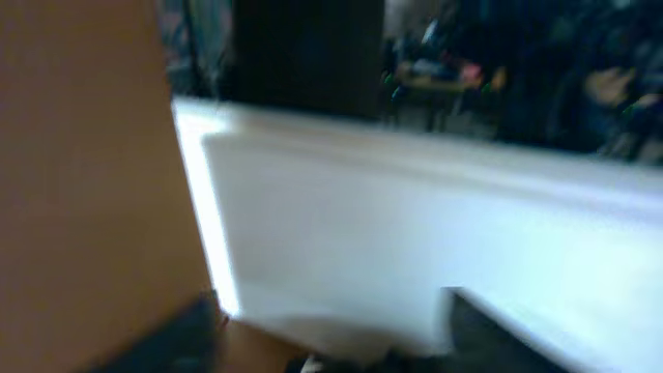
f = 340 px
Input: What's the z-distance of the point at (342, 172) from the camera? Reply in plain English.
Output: Approximately 15 inches.
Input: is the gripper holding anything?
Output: nothing that can be seen
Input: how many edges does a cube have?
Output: 12 edges
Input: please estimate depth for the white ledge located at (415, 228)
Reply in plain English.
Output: Approximately 15 inches.
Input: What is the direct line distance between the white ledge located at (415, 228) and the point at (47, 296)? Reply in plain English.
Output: approx 16 inches
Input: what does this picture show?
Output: a blurry close view of a white panel with a pale ledge along its top, a brown surface on the left, and a dark, cluttered background behind it.
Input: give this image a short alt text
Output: blurry white panel beside a brown surface
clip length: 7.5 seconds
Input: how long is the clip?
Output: 7.5 seconds
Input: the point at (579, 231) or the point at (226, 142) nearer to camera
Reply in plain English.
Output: It's the point at (579, 231).
